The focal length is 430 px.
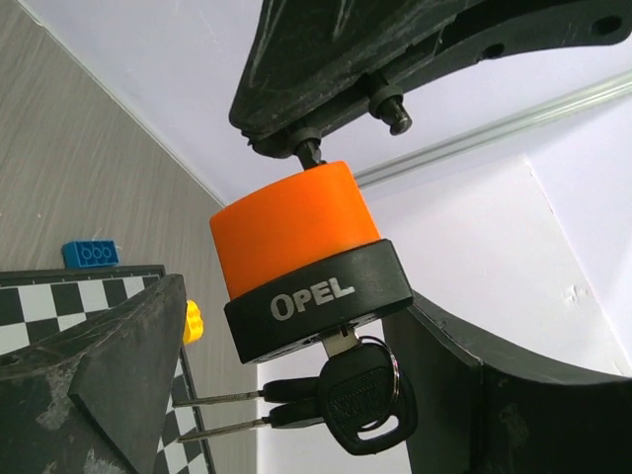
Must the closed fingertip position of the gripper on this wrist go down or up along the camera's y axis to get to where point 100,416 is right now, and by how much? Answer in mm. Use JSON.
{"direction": "down", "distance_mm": 18}

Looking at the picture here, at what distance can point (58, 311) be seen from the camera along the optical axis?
1.397ft

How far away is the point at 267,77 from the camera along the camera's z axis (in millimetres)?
124

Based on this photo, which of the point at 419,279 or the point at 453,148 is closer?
the point at 419,279

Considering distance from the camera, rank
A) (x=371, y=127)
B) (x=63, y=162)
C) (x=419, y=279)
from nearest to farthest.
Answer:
(x=63, y=162) → (x=419, y=279) → (x=371, y=127)

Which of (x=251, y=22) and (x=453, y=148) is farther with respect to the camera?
(x=453, y=148)

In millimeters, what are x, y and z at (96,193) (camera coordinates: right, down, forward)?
(-297, -59, 557)

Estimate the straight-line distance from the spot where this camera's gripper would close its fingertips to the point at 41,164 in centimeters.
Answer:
47.4

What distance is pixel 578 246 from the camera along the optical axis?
0.73 metres

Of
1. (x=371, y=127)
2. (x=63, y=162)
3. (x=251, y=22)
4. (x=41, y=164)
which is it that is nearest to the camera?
(x=41, y=164)

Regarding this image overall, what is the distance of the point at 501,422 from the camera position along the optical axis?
0.219 ft

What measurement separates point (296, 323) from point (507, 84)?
0.86m

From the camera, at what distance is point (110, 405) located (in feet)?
0.28

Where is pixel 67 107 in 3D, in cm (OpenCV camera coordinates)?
(-33.7, -17.6, 55.6)

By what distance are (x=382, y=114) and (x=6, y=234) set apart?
44.9 centimetres

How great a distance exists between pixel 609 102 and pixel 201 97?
0.77 m

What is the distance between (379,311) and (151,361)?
6.1 centimetres

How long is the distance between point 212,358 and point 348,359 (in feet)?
2.10

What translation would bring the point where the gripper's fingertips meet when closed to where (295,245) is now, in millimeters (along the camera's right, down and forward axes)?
(7, -15, -44)

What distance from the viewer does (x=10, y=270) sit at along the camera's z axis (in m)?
0.41

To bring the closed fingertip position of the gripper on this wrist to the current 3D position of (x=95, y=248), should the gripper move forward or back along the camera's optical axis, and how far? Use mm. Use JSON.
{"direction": "forward", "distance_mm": 349}

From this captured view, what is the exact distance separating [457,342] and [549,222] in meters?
0.78

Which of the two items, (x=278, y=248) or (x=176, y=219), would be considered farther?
(x=176, y=219)

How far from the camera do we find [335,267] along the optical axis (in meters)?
0.10

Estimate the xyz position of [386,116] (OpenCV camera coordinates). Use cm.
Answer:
(2.0, -3.5, 12.4)

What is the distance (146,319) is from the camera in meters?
0.11

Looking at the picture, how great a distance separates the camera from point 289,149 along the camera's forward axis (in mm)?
133
